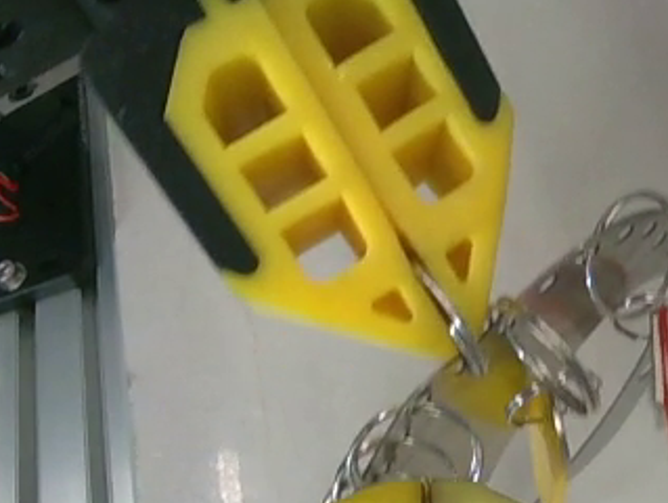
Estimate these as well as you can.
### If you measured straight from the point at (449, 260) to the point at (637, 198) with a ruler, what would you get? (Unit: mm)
216 mm

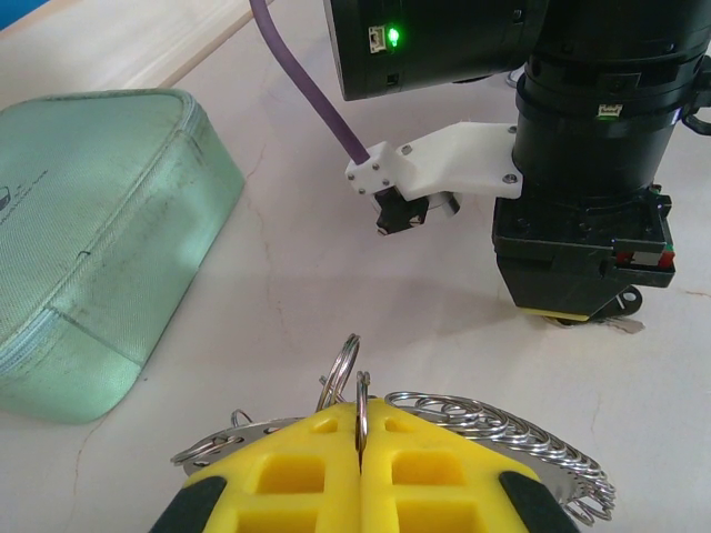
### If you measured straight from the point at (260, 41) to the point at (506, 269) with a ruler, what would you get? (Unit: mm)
512 mm

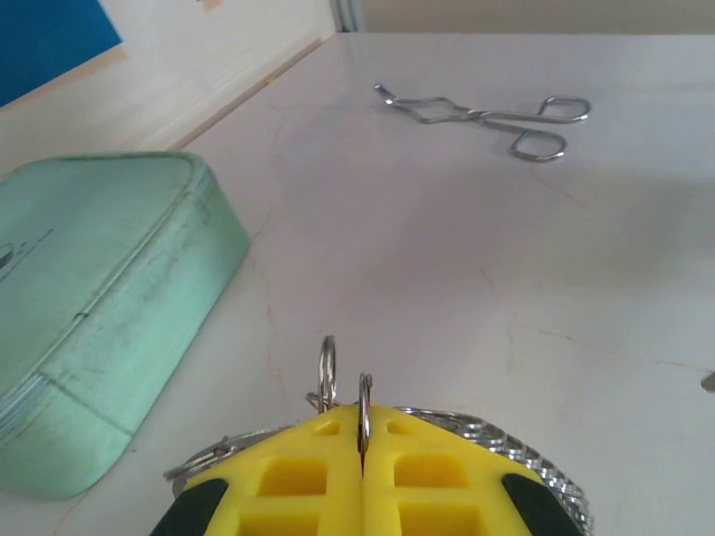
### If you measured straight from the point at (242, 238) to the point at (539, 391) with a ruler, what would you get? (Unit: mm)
267 mm

